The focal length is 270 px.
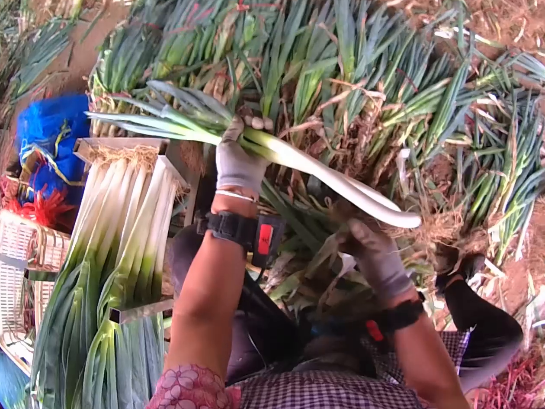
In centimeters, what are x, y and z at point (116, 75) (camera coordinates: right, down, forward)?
(-57.6, -44.2, 74.9)

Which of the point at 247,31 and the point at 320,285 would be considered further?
the point at 247,31

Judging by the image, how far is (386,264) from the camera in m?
0.34

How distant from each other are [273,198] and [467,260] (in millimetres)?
640

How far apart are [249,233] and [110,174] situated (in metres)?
0.45

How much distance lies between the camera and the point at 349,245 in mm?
393

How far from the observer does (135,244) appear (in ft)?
1.57

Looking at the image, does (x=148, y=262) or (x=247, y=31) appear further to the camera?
(x=247, y=31)

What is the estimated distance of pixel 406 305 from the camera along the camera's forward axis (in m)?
0.33

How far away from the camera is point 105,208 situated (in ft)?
1.68

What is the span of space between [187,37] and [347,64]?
58.7 centimetres

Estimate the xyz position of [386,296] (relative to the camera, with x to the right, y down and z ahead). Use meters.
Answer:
(0.163, 0.137, 0.347)

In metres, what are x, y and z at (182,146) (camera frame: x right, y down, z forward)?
(-0.295, -0.182, 0.815)

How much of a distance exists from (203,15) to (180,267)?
91.8 cm

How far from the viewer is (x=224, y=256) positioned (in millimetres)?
317

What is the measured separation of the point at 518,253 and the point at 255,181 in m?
1.01

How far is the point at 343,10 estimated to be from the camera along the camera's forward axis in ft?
2.48

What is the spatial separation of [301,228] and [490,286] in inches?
28.38

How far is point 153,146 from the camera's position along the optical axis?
56.0cm

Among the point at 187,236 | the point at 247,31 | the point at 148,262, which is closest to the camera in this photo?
the point at 187,236

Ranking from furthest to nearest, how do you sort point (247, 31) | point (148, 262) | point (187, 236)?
point (247, 31) > point (148, 262) > point (187, 236)

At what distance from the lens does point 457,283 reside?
612 millimetres
